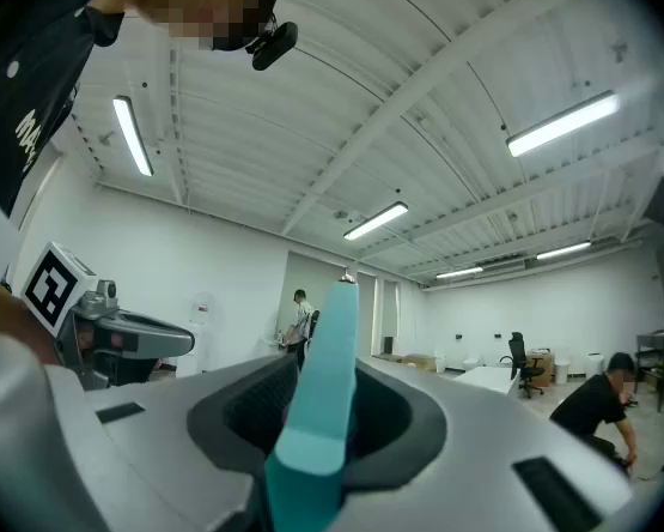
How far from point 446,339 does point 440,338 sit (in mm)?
190

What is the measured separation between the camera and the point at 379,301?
4.61 m

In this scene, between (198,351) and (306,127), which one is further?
(198,351)

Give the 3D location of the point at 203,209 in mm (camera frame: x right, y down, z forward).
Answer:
(-2206, -992, 2618)

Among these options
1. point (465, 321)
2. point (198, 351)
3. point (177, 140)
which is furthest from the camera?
point (465, 321)

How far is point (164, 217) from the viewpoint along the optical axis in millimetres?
2345

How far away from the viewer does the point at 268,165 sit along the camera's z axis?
1983mm

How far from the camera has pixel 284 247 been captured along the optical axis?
11.444 ft

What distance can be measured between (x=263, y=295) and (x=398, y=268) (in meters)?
3.66

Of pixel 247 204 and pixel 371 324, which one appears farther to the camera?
pixel 371 324

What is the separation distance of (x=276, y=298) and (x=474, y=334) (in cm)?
493.4

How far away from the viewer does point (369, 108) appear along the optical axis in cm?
124.6

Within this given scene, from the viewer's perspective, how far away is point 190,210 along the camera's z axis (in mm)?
2623

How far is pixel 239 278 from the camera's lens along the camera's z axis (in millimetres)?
2906

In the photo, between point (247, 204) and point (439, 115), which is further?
point (247, 204)

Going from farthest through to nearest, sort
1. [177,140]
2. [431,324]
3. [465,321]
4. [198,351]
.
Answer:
[431,324] → [465,321] → [198,351] → [177,140]

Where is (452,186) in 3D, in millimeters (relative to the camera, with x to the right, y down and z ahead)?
(1529, -998, 1932)

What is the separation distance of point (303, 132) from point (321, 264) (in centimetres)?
272.9

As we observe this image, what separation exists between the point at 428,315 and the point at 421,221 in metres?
3.63

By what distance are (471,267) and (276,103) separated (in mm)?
4618

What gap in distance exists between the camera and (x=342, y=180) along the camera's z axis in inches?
84.81

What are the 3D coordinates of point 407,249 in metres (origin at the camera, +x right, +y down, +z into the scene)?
(1.680, -0.360, 3.848)

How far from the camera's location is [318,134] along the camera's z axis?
1.56 m
